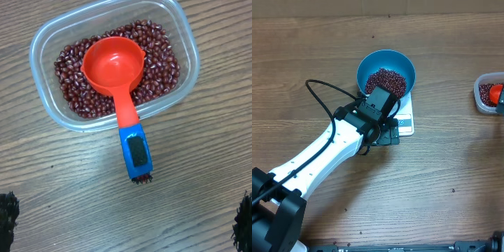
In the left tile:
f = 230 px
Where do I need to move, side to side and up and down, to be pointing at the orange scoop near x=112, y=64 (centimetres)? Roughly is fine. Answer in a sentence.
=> Before approaching the orange scoop near x=112, y=64, the arm must first move 2 centimeters left and 3 centimeters up.
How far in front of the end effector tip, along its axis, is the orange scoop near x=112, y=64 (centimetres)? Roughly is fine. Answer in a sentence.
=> The along-axis distance from the fingertips to the orange scoop near x=112, y=64 works out to 19 centimeters.
